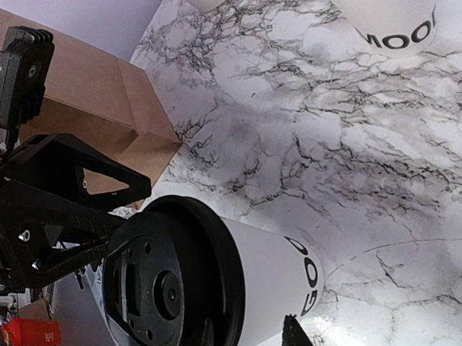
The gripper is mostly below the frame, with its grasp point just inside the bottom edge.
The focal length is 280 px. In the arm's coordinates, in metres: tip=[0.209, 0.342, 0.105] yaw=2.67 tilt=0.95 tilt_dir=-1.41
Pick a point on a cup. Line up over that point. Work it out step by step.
Cup: pixel (398, 28)
Going straight down, the gripper lands at: (248, 332)
Error right in the image ≈ 0.073 m
Error up in the image ≈ 0.159 m
Image right, in the arm's axes = (cos(yaw), sin(yaw)) = (cos(2.67), sin(2.67)) = (-0.891, 0.454)
Image up, in the arm's axes = (-sin(yaw), cos(yaw)) = (-0.454, -0.891)
Move = error right × image right + error up × image up = 0.073 × (-0.891, 0.454) + 0.159 × (-0.454, -0.891) = (-0.137, -0.109) m
Target = tip + move = (0.209, 0.342) + (-0.137, -0.109) = (0.072, 0.233) m
Distance to move = √((-0.137)² + (-0.109)²) = 0.175 m
Lined up before moving (within 0.02 m)? 0.175 ≥ 0.02, so no
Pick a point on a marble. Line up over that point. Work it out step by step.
Marble: pixel (335, 145)
Going straight down, the gripper lands at: (248, 332)
Error right in the image ≈ 0.001 m
Error up in the image ≈ 0.108 m
Image right, in the arm's axes = (cos(yaw), sin(yaw)) = (cos(2.67), sin(2.67)) = (-0.891, 0.454)
Image up, in the arm's axes = (-sin(yaw), cos(yaw)) = (-0.454, -0.891)
Move = error right × image right + error up × image up = 0.001 × (-0.891, 0.454) + 0.108 × (-0.454, -0.891) = (-0.050, -0.096) m
Target = tip + move = (0.209, 0.342) + (-0.050, -0.096) = (0.159, 0.246) m
Distance to move = √((-0.050)² + (-0.096)²) = 0.108 m
Lined up before moving (within 0.02 m)? 0.108 ≥ 0.02, so no
